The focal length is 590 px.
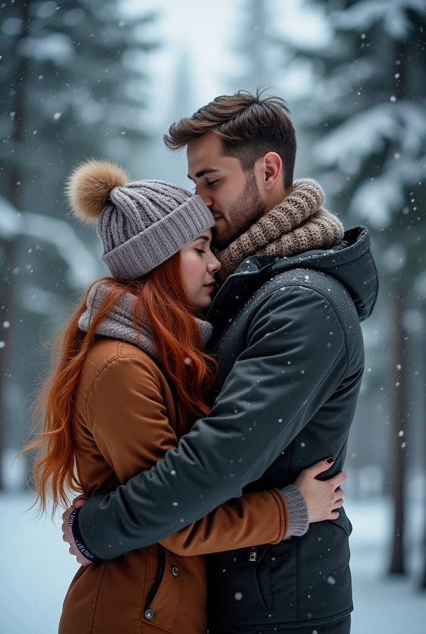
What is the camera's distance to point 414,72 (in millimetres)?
6477

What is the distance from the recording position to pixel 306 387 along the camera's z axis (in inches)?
61.2

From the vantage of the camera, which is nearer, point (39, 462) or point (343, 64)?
point (39, 462)

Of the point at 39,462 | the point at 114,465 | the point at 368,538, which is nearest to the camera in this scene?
the point at 114,465

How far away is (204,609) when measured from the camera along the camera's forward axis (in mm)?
1738

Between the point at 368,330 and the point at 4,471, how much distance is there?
5393mm

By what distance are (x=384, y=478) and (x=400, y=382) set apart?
3.37 metres

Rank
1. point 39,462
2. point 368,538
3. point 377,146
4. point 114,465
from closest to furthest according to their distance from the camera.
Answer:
point 114,465
point 39,462
point 377,146
point 368,538

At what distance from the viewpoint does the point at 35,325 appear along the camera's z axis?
7.83 metres

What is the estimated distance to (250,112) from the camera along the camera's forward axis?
7.32 ft

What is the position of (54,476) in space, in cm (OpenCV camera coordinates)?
(-51, 51, 190)

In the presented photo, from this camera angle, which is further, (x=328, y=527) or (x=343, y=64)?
(x=343, y=64)

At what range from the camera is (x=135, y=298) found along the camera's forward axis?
1779 millimetres

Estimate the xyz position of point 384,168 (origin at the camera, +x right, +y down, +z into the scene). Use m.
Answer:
(1.81, -1.57, 6.24)

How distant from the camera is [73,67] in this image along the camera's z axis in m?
7.22

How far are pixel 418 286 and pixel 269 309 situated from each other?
202 inches

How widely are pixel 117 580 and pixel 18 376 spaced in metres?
8.42

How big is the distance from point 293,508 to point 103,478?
55 cm

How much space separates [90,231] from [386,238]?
3809 millimetres

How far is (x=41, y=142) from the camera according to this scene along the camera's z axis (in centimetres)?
737

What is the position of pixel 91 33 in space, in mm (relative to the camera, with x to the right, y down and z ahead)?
(-1493, -3494, 7316)

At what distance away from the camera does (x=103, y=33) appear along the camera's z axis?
7441 mm

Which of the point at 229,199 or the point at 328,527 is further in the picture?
the point at 229,199
